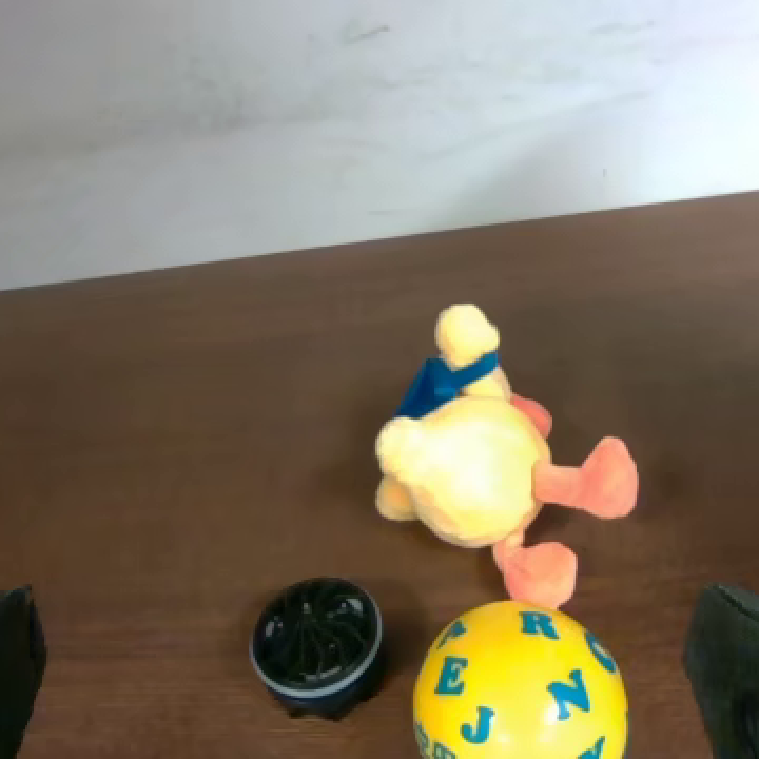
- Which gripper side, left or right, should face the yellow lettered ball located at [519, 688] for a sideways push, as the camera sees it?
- right
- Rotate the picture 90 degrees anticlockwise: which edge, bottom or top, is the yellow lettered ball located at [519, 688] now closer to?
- top
